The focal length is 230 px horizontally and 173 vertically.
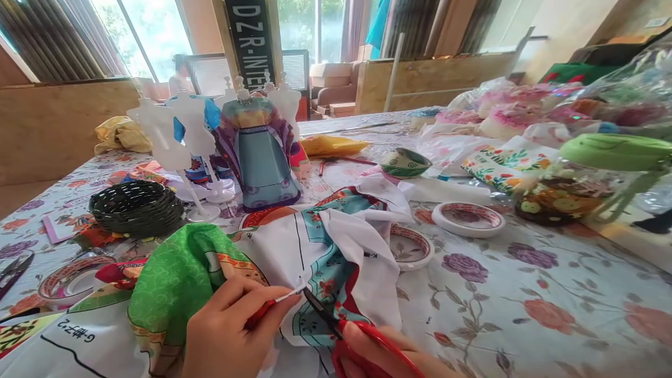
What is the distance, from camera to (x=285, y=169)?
0.390 m

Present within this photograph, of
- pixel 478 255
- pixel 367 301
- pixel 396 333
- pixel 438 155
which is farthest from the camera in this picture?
pixel 438 155

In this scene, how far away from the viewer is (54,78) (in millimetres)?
1524

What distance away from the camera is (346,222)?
1.001 feet

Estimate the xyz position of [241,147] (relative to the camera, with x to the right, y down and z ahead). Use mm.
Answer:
(-144, -85, 340)

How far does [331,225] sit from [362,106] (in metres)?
2.807

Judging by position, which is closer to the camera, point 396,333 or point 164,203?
point 396,333

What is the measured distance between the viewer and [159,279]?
174 mm

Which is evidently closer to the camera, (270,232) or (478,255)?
(270,232)

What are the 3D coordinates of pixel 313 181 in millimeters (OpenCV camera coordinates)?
(-56, -24, 544)

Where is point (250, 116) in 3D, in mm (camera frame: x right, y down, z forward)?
(-117, -129, 307)

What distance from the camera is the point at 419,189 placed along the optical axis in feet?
1.537

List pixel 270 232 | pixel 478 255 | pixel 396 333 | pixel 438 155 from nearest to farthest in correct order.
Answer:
pixel 396 333, pixel 270 232, pixel 478 255, pixel 438 155

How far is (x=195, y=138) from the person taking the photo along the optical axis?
14.15 inches

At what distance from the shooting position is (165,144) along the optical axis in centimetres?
29.1

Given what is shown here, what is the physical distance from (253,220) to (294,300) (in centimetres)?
22.6

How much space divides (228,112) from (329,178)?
30.2 centimetres

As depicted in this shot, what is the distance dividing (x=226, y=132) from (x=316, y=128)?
79.0 centimetres

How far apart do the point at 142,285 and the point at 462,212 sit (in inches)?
18.46

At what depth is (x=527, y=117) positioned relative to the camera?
24.05 inches

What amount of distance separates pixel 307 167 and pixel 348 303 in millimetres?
451

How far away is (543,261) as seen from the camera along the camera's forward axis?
1.099 ft
